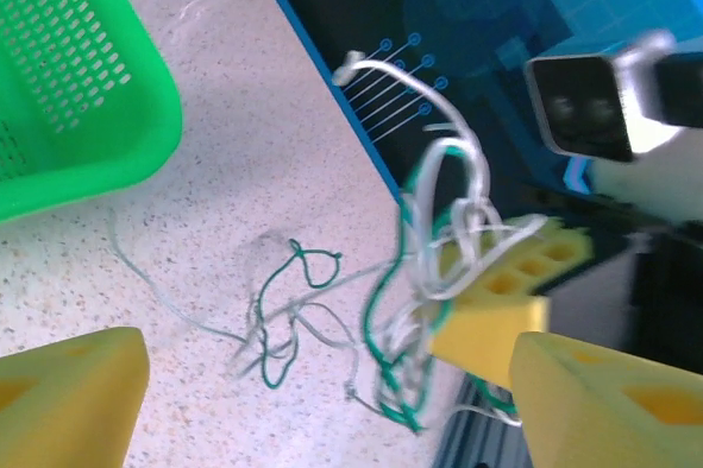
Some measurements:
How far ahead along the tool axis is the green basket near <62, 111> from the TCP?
~20.6 cm

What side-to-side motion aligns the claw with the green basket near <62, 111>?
left by 16.7 cm

